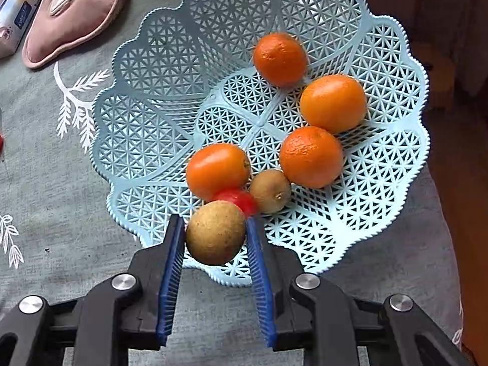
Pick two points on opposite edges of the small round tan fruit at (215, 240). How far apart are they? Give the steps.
Real span ≈ 2.7 cm
Opposite edges: (215, 200), (215, 265)
Span in pixels = 265 − 200 = 65 px
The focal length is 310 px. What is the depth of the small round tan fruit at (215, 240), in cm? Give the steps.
Depth = focal length × real span / span in pixels = 310 × 2.7 / 65 = 12.9 cm
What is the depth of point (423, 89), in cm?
14.2
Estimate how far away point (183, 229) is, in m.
0.116
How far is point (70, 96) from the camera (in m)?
0.302
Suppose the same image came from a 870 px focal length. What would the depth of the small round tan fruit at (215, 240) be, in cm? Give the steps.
Depth = focal length × real span / span in pixels = 870 × 2.7 / 65 = 36.1 cm
